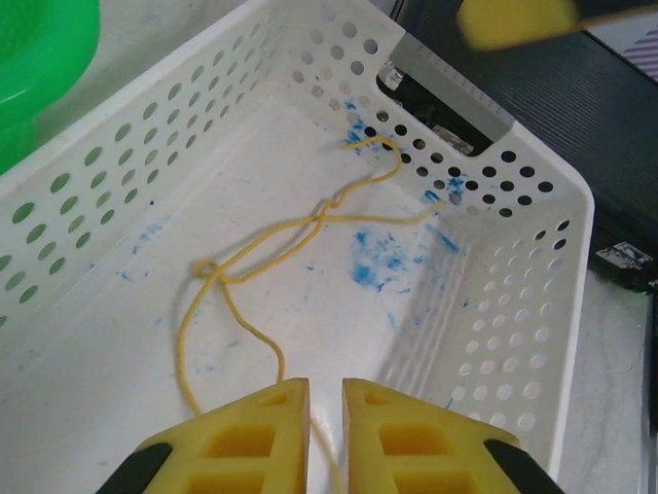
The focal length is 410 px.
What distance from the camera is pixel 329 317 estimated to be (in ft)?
0.749

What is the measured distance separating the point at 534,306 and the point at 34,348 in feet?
0.781

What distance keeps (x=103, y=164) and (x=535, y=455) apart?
20.3 centimetres

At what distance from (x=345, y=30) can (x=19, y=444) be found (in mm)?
249

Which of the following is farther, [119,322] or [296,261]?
[296,261]

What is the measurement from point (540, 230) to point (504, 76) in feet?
0.376

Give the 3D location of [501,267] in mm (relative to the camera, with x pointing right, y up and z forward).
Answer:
(114, -12, 258)

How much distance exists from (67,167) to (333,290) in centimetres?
14.7

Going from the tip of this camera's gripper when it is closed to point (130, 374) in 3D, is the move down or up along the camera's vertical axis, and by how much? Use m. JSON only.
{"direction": "down", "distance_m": 0.021}

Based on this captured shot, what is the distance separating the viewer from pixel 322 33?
0.768ft

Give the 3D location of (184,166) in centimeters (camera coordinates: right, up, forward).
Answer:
(-7.6, 4.5, 22.0)

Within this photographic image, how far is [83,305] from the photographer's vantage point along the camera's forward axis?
0.601ft

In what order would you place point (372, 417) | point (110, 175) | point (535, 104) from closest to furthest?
1. point (372, 417)
2. point (110, 175)
3. point (535, 104)

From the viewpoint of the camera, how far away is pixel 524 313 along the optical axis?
0.707 ft

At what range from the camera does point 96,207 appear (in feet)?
0.547

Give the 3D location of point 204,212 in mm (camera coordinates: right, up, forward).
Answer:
(-66, 20, 223)

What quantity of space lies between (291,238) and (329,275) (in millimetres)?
31

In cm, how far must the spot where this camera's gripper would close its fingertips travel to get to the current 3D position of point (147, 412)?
12.1

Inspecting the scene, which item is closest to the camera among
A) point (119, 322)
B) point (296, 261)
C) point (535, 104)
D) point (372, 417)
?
point (372, 417)

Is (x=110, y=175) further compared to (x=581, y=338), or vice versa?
(x=581, y=338)

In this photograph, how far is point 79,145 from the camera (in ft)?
0.439

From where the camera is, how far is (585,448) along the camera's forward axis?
0.873 ft

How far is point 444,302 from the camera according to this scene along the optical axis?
0.263 meters

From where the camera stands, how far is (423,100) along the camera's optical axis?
23.9 centimetres

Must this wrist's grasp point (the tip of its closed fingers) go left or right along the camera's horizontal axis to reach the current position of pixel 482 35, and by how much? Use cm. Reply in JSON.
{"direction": "right", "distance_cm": 5.3}

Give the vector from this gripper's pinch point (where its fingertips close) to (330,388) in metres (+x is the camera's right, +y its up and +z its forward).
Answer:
(0.003, -0.039, 0.120)

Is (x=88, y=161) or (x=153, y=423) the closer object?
(x=88, y=161)
